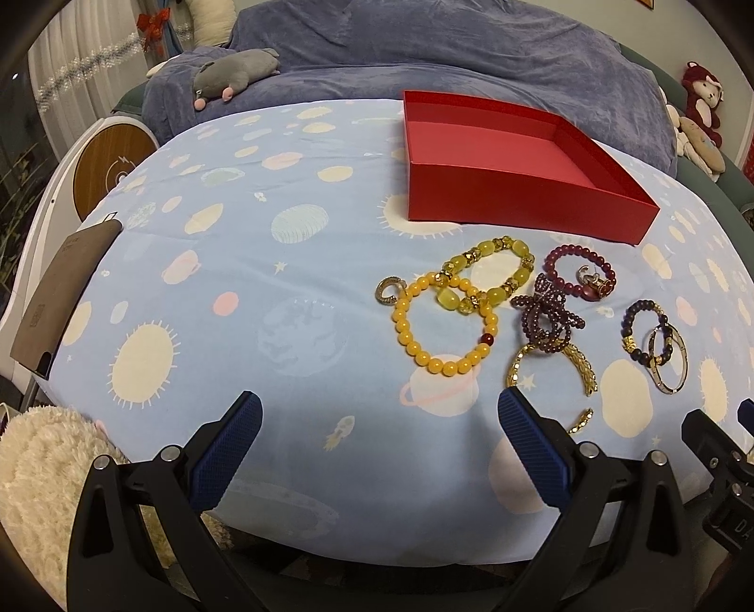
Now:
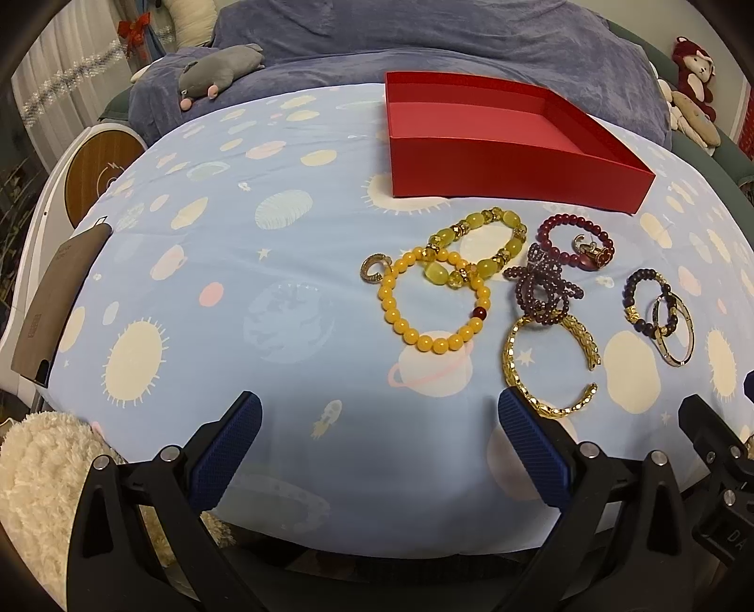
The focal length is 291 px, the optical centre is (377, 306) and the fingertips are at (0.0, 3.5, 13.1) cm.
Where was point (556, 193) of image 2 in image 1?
[564, 224]
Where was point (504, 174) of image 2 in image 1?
[516, 204]
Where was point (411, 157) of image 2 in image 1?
[429, 183]
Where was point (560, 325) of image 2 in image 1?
[562, 354]
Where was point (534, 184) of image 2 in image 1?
[543, 214]
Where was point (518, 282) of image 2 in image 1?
[524, 311]
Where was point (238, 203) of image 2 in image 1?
[254, 213]
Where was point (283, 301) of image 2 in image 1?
[298, 315]
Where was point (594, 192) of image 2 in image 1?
[599, 223]
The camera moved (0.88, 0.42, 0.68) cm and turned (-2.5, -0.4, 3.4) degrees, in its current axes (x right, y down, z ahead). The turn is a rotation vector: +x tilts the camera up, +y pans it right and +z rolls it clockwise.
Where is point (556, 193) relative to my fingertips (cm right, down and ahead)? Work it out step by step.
Same point in image 1: (564, 224)
Lens distortion: too large to triangulate
Estimated depth ≈ 18.6 cm
Right of the camera ≈ 14.2 cm
Down from the camera ≈ -8.9 cm
From the fingertips = (right, down, depth) - fingertips = (14.2, -8.9, 18.6) - (0.0, 3.5, 13.1) = (14.2, -12.4, 5.5) cm
If I closed now, would that point be between the fingertips? no
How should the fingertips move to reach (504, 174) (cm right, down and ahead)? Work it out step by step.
Same point in image 1: (516, 204)
Lens distortion: too large to triangulate
Estimated depth ≈ 17.8 cm
Right of the camera ≈ 9.0 cm
Down from the camera ≈ -9.4 cm
From the fingertips = (right, down, depth) - fingertips = (9.0, -9.4, 17.8) - (0.0, 3.5, 13.1) = (9.0, -12.9, 4.7) cm
If I closed now, would that point be between the fingertips? no
